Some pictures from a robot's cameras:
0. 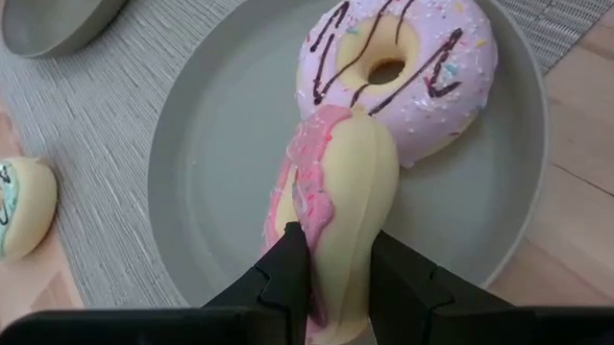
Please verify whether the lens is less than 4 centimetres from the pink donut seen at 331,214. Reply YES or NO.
NO
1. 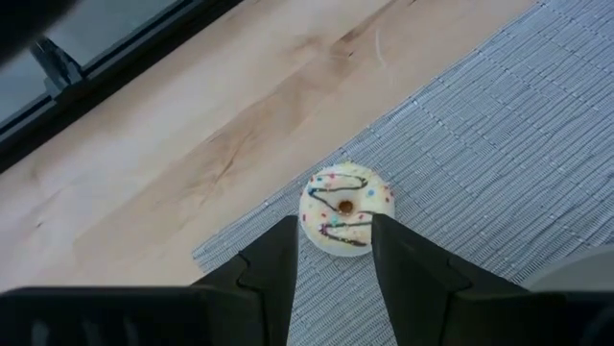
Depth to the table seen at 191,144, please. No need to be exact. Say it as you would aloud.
twenty-one centimetres
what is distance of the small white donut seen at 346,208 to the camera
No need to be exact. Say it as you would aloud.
sixteen centimetres
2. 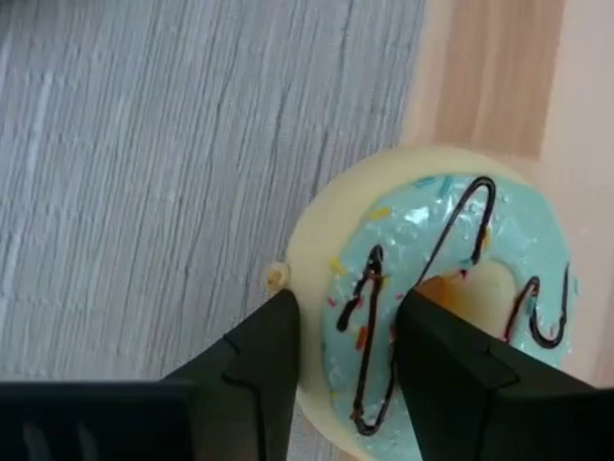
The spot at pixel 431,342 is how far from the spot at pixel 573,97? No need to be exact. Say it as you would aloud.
eleven centimetres
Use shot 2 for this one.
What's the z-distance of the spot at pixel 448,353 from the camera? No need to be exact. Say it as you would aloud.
seven centimetres
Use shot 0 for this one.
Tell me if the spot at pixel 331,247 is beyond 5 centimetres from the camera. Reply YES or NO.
YES
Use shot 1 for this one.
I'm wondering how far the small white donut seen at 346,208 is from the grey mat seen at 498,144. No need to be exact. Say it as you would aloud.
nine centimetres
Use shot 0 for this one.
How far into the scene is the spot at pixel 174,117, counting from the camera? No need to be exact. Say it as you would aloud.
twenty-one centimetres
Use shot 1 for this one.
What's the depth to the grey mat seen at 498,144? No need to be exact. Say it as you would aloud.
seventeen centimetres
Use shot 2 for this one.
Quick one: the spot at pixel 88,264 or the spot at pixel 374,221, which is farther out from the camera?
the spot at pixel 88,264
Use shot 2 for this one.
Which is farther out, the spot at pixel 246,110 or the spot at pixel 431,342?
the spot at pixel 246,110
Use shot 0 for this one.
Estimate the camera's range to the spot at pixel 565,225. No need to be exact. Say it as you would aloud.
thirteen centimetres
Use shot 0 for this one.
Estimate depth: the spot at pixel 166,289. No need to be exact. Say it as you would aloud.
twenty centimetres
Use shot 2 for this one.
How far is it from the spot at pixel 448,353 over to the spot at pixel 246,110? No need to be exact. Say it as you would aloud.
ten centimetres
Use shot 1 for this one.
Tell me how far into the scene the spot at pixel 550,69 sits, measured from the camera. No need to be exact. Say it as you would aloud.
eighteen centimetres
